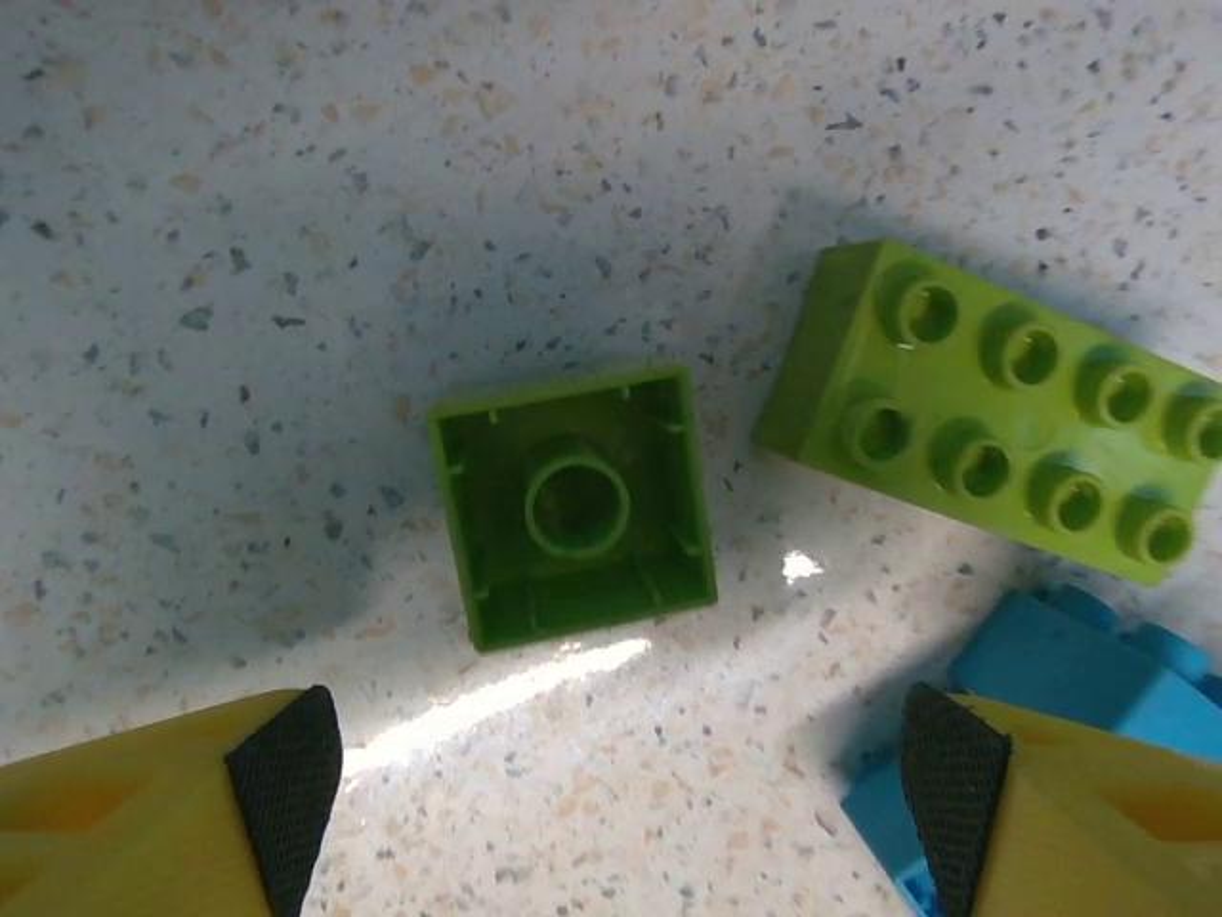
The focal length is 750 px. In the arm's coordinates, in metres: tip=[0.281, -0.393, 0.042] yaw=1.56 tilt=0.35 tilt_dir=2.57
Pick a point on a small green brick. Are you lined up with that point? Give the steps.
Small green brick: pixel (573, 507)
Spot straight below the gripper: (588, 640)
Gap right in the picture: about -0.004 m
Gap up in the picture: about 0.025 m
Picture right, in the arm's axes = (cos(yaw), sin(yaw)) = (cos(1.56), sin(1.56)) = (0.011, 1.000)
Picture up, in the arm's axes = (-sin(yaw), cos(yaw)) = (-1.000, 0.011)
Move = gap right * picture right + gap up * picture up = -0.004 * (0.011, 1.000) + 0.025 * (-1.000, 0.011) = (-0.025, -0.004) m
New position = tip + move = (0.281, -0.393) + (-0.025, -0.004) = (0.256, -0.397) m
Distance to move = sqrt((-0.025)^2 + (-0.004)^2) = 0.025 m
Lined up (within 0.02 m)? 0.025 >= 0.02, so no
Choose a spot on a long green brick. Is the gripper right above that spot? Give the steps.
Long green brick: pixel (1003, 440)
Spot straight below the gripper: (588, 640)
Gap right in the picture: about 0.053 m
Gap up in the picture: about 0.035 m
Picture right, in the arm's axes = (cos(yaw), sin(yaw)) = (cos(1.56), sin(1.56)) = (0.011, 1.000)
Picture up, in the arm's axes = (-sin(yaw), cos(yaw)) = (-1.000, 0.011)
Move = gap right * picture right + gap up * picture up = 0.053 * (0.011, 1.000) + 0.035 * (-1.000, 0.011) = (-0.034, 0.053) m
New position = tip + move = (0.281, -0.393) + (-0.034, 0.053) = (0.247, -0.340) m
Distance to move = sqrt((-0.034)^2 + 0.053^2) = 0.063 m
Lined up (within 0.02 m)? 0.063 >= 0.02, so no
